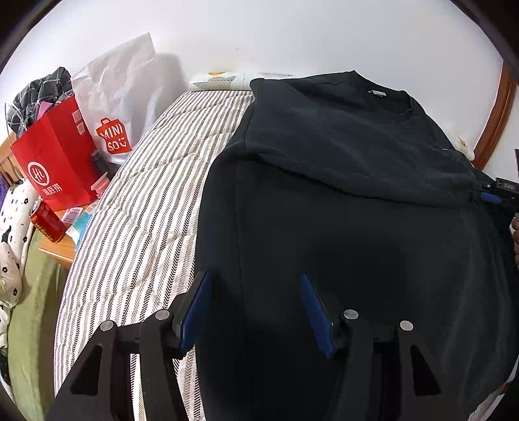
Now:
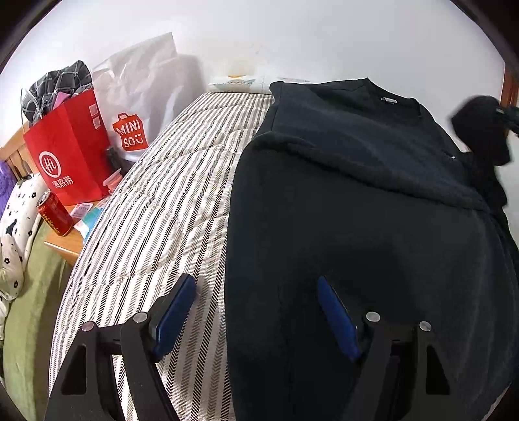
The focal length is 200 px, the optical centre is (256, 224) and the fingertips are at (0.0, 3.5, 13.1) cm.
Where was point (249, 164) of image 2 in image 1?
[217, 180]
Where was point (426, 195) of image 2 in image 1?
[410, 200]
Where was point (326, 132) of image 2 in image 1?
[304, 137]
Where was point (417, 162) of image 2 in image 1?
[403, 163]
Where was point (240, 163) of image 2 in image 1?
[209, 177]
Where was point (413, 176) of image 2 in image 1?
[397, 180]
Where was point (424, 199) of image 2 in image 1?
[408, 203]
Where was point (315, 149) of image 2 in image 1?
[288, 159]
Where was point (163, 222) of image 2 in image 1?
[139, 240]
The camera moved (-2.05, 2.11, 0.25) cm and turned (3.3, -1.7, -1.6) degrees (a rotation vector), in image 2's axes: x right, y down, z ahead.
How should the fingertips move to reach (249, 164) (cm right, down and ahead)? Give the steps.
Match in image 1: (217, 180)
Lens distortion: small
Without the rotation = (217, 180) rotated by (-3.3, 1.7, 1.6) degrees = (225, 191)
Shift in y = 191 - 164 = 27 px
Pixels from centre = 191 - 224 = -33 px
Depth = (focal length · move down - pixels from centre · move ahead) / shift = (200 · 2.11 - (-33) · 0.25) / 27 = (422 - (-8.25)) / 27 = 430.25 / 27 = 15.9 cm
Right of the camera = (x - centre x) · depth / focal length = (249 - 256) · 15.9 / 200 = -0.6 cm
Down from the camera = (y - centre y) · depth / focal length = (164 - 224) · 15.9 / 200 = -4.8 cm
From the fingertips = (right, down, depth) - fingertips = (-0.6, -4.8, 15.9) - (0.0, 3.5, 13.1) = (-0.6, -8.3, 2.8) cm
If I closed now, would that point be between the fingertips? no
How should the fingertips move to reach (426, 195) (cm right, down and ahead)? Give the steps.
Match in image 1: (410, 200)
Lens distortion: too large to triangulate
Estimated depth ≈ 16.2 cm
Right of the camera ≈ 19.2 cm
Down from the camera ≈ -3.2 cm
From the fingertips = (right, down, depth) - fingertips = (19.2, -3.2, 16.2) - (0.0, 3.5, 13.1) = (19.2, -6.7, 3.1) cm
If I closed now, would that point be between the fingertips? no
